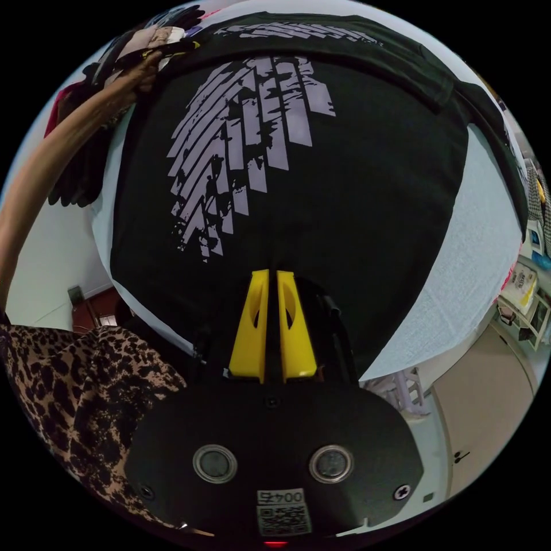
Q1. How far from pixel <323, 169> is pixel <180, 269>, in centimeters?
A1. 22.7

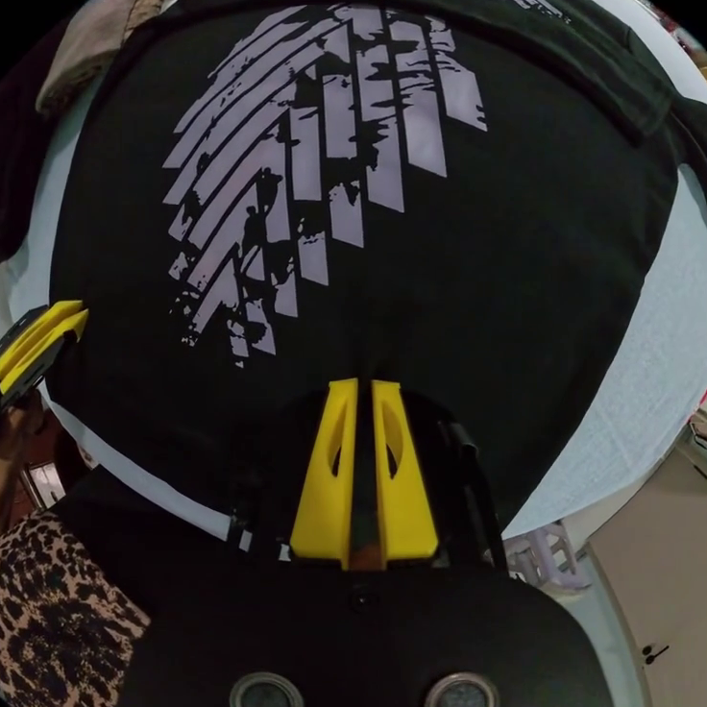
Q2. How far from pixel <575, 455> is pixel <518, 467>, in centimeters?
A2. 6.2

